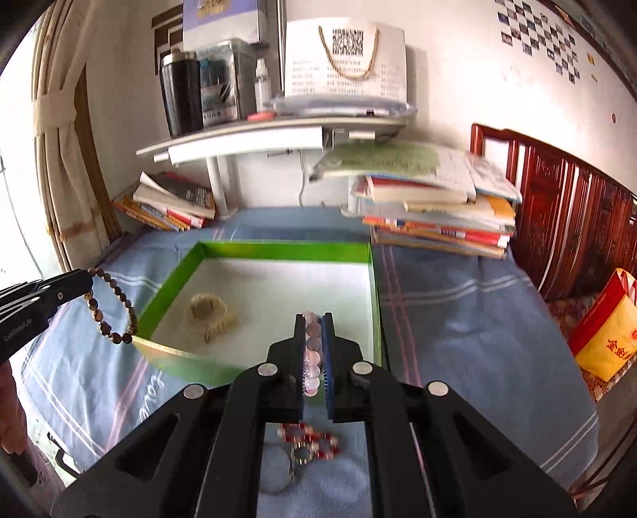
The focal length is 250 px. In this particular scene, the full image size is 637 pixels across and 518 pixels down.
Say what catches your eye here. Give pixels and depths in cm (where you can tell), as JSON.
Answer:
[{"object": "brown bracelet", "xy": [113, 307]}, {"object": "green box", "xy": [254, 248], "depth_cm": 36.2}, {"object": "pink bead bracelet", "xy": [313, 358]}]

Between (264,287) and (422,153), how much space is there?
14.49 inches

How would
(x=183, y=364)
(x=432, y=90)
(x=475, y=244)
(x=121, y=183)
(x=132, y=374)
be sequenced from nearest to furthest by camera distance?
(x=183, y=364)
(x=132, y=374)
(x=475, y=244)
(x=432, y=90)
(x=121, y=183)

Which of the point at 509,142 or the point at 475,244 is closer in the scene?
the point at 475,244

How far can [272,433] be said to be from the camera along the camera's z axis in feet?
0.66

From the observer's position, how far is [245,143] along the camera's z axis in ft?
0.99

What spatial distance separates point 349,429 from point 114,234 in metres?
0.71

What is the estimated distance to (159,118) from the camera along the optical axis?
517 mm

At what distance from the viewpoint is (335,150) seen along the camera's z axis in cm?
43.4

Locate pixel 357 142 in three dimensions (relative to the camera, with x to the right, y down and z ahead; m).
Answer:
(0.089, -0.243, 0.466)

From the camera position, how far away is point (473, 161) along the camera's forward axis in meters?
0.39

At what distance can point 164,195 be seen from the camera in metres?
0.50

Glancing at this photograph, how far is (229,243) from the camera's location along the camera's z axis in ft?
1.19

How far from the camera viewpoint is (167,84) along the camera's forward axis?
0.907 ft

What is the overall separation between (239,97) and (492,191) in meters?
0.48

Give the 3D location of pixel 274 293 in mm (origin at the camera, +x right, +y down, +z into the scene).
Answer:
(-62, 52, 370)

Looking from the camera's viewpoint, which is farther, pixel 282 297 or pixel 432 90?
pixel 432 90

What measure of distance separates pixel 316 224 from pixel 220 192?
263 mm
